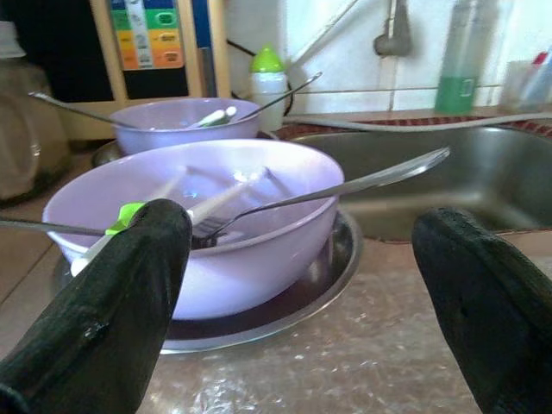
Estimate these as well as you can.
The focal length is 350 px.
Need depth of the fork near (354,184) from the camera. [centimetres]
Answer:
Approx. 16cm
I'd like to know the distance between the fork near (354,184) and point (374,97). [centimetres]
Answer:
Approx. 51cm
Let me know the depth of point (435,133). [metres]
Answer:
Approx. 0.55m
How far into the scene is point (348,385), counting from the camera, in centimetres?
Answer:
Approx. 15cm
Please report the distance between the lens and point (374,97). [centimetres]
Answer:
Approx. 61cm
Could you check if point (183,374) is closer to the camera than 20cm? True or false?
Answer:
True
